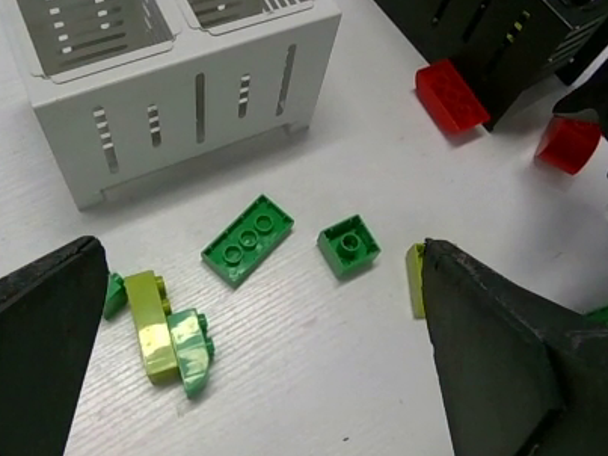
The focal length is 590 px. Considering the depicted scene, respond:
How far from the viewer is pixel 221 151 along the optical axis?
0.452 metres

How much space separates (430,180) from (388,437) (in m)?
0.194

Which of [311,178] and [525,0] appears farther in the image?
[311,178]

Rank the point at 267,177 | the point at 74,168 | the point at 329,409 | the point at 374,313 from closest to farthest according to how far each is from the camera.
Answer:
the point at 74,168 < the point at 329,409 < the point at 374,313 < the point at 267,177

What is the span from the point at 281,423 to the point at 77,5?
0.298 m

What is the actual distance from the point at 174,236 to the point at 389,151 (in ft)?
0.600

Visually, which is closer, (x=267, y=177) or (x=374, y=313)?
(x=374, y=313)

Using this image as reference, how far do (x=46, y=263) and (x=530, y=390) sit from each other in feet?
0.307

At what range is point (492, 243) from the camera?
1.502ft

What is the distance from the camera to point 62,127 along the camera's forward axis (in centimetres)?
32.6

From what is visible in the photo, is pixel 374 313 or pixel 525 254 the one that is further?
pixel 525 254

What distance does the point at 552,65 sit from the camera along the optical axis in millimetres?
475

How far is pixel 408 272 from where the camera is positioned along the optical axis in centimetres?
43.4

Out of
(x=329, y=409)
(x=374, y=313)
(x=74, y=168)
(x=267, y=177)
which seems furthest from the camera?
(x=267, y=177)

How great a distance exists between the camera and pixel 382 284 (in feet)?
1.416

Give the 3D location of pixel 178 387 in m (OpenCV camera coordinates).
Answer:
(-0.080, 0.101, 0.384)

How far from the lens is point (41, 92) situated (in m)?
0.304

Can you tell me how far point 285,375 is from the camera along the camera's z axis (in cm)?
39.7

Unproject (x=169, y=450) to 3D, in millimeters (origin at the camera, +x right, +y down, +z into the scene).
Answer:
(-83, 136, 369)

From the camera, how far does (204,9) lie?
42.1 cm

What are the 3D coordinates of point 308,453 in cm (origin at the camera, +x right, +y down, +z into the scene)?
(0.3, 14.1, 38.1)

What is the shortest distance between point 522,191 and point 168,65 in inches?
11.89

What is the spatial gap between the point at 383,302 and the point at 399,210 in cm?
7.4
